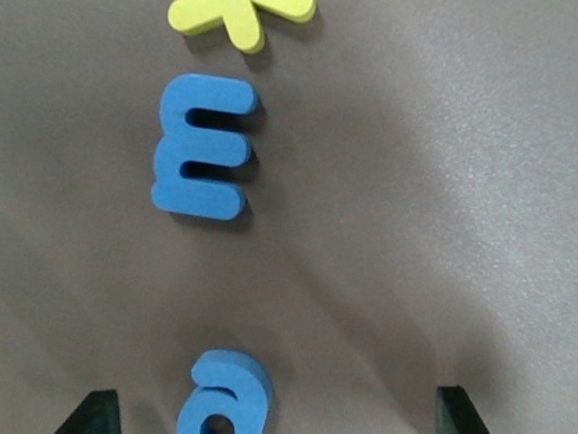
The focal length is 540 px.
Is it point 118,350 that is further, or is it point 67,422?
point 118,350

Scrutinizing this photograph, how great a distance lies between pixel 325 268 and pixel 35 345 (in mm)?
89

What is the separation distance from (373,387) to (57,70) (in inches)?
4.90

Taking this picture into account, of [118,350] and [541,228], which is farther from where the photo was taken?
[118,350]

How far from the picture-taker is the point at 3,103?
0.15 meters

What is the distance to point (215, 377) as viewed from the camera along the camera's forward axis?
0.15m

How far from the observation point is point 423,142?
13.9cm

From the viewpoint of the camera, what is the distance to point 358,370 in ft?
0.49

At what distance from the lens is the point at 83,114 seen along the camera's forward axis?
0.493ft

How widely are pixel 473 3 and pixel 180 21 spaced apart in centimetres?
7.5

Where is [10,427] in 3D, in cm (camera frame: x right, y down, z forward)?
(-8.4, 6.4, 16.7)

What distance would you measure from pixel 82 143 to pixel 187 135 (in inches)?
1.33

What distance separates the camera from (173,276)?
0.504 ft

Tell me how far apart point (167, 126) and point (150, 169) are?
0.053ft

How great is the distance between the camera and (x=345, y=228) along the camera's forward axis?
0.14 meters

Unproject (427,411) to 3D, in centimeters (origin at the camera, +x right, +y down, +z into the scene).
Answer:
(3.9, 5.4, 14.9)

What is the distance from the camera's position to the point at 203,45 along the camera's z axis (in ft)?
0.47

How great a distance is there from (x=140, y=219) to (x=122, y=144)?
2.1 cm

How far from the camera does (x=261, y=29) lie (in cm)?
13.5

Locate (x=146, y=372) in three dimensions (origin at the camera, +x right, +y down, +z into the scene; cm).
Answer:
(-4.1, 4.5, 15.9)
